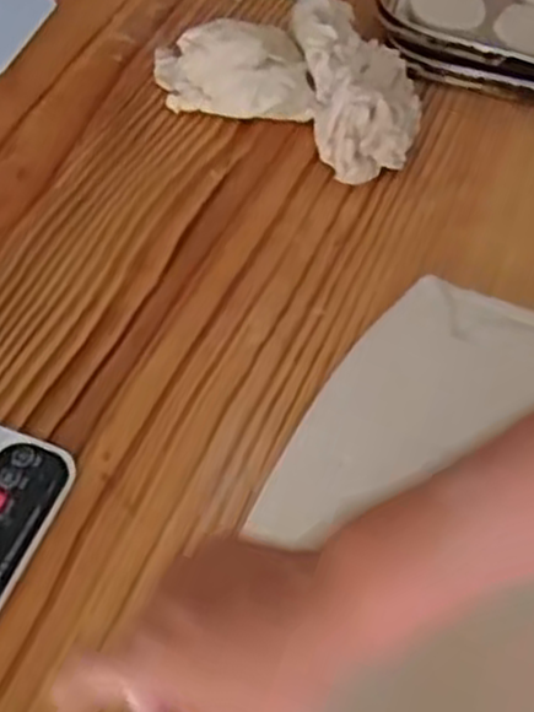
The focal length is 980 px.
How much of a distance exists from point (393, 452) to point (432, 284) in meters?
0.12

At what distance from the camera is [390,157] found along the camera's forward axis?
2.373 feet

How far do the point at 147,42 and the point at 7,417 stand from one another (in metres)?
0.35

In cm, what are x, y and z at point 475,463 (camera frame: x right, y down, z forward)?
(8.1, 4.0, 38.8)

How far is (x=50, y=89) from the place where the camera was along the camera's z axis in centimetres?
78.2

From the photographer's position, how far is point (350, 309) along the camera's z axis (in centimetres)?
69.2

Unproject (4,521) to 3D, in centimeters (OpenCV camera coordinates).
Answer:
(-14.5, 8.8, 57.9)

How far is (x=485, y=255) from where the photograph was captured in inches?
28.74

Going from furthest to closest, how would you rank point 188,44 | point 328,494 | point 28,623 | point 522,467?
point 188,44 → point 328,494 → point 28,623 → point 522,467

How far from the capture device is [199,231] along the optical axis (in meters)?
0.72

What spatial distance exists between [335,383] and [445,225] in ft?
0.54

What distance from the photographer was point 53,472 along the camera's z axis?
1.943ft

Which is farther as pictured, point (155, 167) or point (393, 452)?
point (155, 167)

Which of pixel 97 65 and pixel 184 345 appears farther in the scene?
pixel 97 65

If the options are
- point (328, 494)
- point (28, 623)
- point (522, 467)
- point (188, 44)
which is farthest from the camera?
point (188, 44)

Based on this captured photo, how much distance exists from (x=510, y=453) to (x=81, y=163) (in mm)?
471

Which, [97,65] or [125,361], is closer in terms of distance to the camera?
[125,361]

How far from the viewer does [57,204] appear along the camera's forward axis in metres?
0.72

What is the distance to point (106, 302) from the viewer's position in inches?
27.07

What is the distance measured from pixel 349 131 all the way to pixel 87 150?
0.21 meters

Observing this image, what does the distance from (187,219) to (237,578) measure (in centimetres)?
36.9

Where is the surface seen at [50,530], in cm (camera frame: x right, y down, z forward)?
(-12.1, 9.5, 58.9)

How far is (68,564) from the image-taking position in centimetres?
57.8
